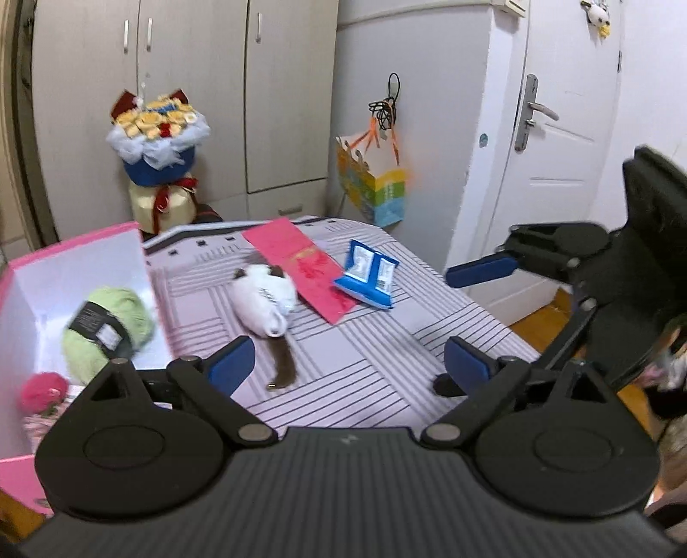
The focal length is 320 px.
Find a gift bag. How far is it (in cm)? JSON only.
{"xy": [370, 171], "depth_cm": 82.4}
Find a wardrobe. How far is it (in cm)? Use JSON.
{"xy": [253, 65], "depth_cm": 86.6}
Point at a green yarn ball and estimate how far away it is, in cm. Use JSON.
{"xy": [84, 357], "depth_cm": 22.3}
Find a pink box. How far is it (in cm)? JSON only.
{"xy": [94, 256], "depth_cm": 31.4}
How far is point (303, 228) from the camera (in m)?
0.61
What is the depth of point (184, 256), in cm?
48.3
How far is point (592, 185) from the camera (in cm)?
107.5
